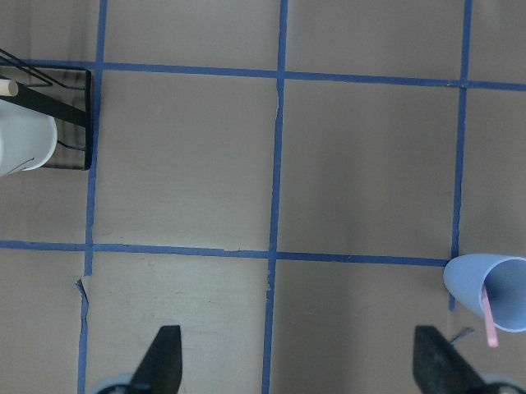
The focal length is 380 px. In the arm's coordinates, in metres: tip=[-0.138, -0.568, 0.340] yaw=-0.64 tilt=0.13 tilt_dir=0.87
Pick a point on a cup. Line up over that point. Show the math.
Cup: pixel (470, 271)
Where the gripper would land: (273, 246)
Gap right in the picture ≈ 0.225 m
Gap up in the picture ≈ -0.024 m
Picture right, in the arm's axes = (cos(yaw), sin(yaw)) = (cos(-0.64), sin(-0.64)) = (0.802, -0.597)
Picture up, in the arm's axes = (-sin(yaw), cos(yaw)) = (0.597, 0.802)
Move = gap right × picture right + gap up × picture up = 0.225 × (0.802, -0.597) + (-0.024) × (0.597, 0.802) = (0.166, -0.154) m
Goal = tip + move = (-0.138, -0.568) + (0.166, -0.154) = (0.028, -0.722) m
Distance to move = √(0.166² + (-0.154)²) = 0.226 m
Lined up to begin with (within 0.02 m)? 0.226 ≥ 0.02, so no
